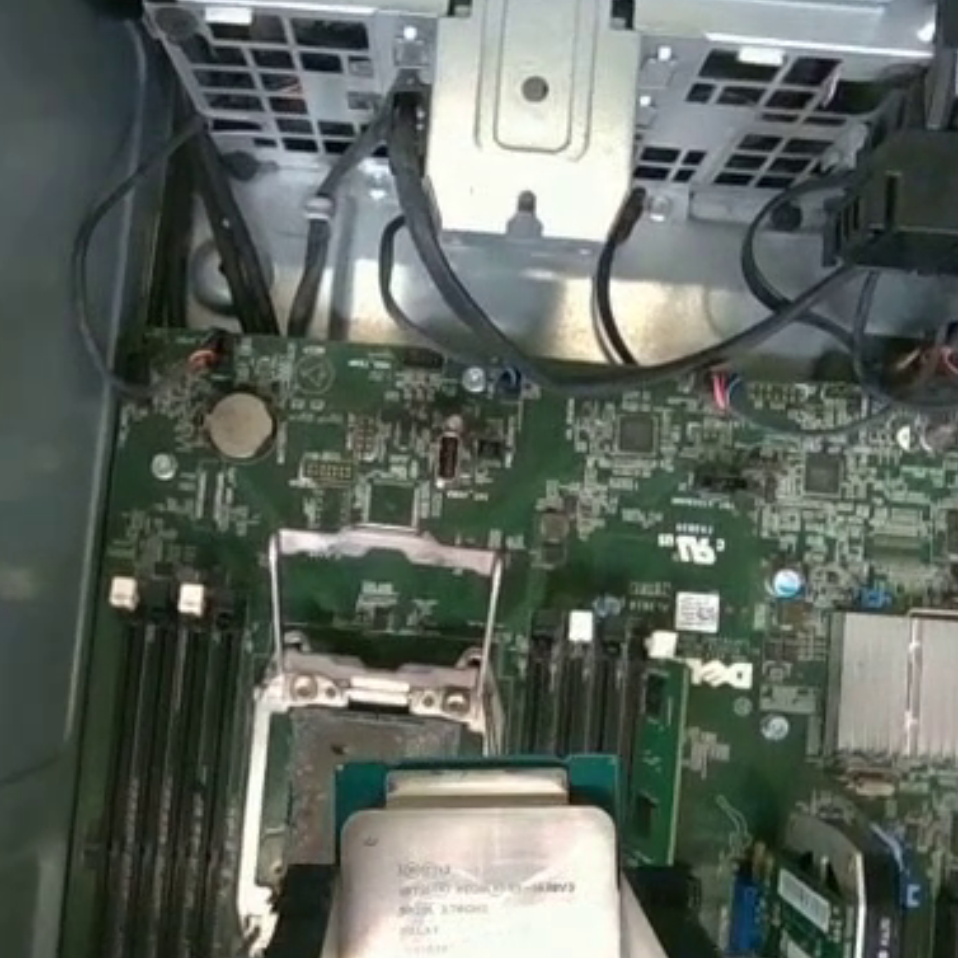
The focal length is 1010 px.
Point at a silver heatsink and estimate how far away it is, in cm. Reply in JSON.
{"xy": [905, 697], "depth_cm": 29.5}
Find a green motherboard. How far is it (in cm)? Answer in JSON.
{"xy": [710, 583], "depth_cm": 31.0}
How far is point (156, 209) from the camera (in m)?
0.336
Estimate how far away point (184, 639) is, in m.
0.308
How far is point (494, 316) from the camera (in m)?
0.331
